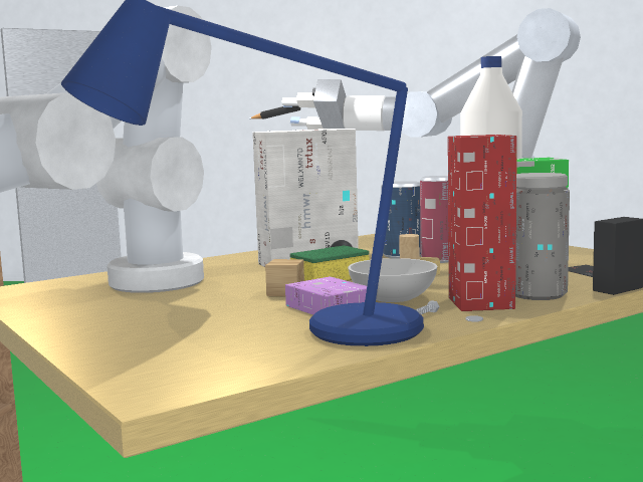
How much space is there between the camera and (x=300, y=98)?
4.653 feet

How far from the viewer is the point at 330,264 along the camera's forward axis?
1.09 meters

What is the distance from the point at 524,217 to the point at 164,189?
480mm

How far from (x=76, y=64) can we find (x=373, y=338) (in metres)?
0.39

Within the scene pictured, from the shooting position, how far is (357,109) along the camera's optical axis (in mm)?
1407

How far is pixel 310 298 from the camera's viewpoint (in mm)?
932

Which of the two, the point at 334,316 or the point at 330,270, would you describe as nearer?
the point at 334,316

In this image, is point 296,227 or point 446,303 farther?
point 296,227

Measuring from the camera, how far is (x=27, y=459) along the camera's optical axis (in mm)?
2168

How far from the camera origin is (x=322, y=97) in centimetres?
138.5

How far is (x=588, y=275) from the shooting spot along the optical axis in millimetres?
1099

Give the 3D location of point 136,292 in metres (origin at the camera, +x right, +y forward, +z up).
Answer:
(-0.257, 1.084, -0.072)

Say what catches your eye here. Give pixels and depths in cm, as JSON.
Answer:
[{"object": "can", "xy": [434, 217], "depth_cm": 121.3}, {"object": "box", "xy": [304, 191], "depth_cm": 121.7}, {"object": "bowl", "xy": [397, 283], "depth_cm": 94.9}]

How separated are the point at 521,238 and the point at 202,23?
0.48 m

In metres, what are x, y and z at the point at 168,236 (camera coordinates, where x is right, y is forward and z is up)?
(-0.217, 1.105, 0.006)

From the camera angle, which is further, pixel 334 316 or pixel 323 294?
pixel 323 294

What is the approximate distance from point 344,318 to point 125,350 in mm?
233

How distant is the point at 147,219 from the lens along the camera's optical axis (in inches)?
42.96
